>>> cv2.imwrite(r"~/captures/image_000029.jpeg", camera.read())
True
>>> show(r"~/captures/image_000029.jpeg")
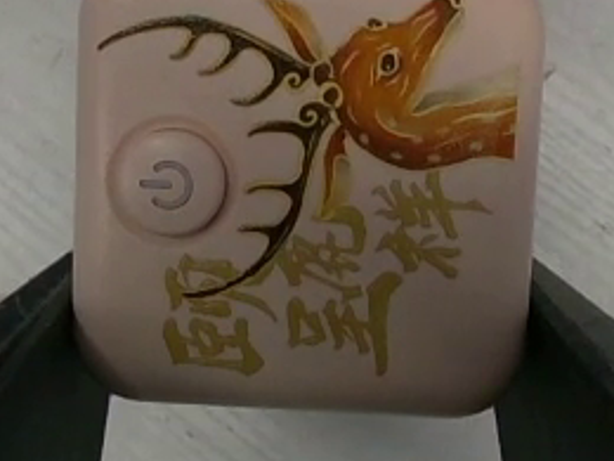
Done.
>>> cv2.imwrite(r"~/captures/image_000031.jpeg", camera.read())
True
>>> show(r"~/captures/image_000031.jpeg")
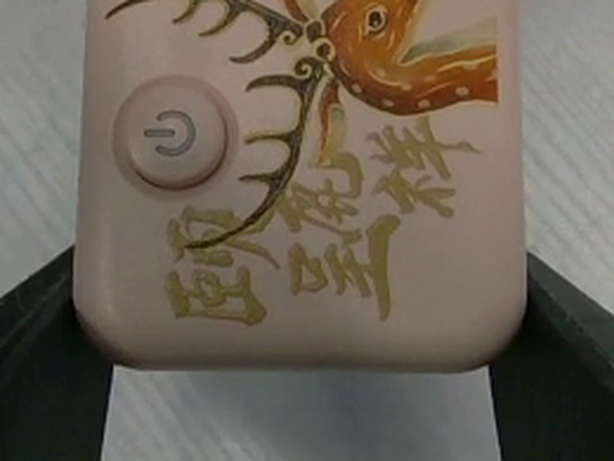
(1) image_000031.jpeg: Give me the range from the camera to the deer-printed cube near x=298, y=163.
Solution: 11.3cm
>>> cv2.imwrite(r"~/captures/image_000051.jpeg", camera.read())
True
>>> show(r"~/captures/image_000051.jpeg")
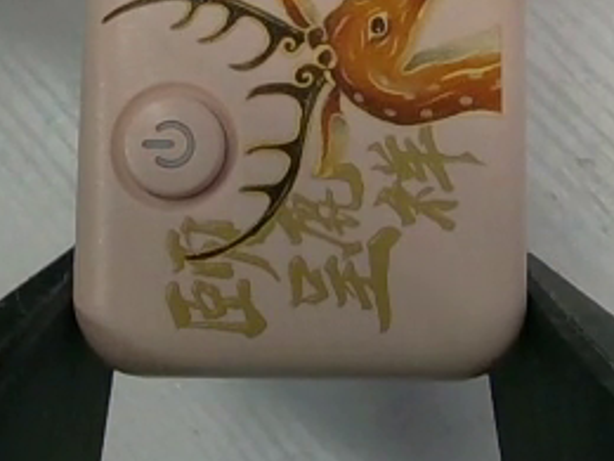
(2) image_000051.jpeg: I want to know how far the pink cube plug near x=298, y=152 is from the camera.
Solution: 11.2cm
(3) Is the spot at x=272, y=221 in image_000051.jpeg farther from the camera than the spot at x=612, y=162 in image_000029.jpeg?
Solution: no
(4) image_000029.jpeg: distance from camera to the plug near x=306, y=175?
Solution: 10.9cm
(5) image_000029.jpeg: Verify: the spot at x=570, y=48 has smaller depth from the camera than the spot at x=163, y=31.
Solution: no
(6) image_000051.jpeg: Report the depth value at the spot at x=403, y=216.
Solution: 11.2cm
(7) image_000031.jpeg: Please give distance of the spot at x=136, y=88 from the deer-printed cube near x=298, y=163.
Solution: 2.2cm
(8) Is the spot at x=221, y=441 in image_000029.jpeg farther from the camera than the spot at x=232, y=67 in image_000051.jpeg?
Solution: yes
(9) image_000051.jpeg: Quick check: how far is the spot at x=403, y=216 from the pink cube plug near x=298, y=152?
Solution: 1.5cm
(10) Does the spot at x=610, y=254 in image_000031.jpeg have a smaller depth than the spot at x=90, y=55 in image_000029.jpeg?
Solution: no
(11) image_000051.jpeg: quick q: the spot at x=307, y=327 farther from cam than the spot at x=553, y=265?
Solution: no
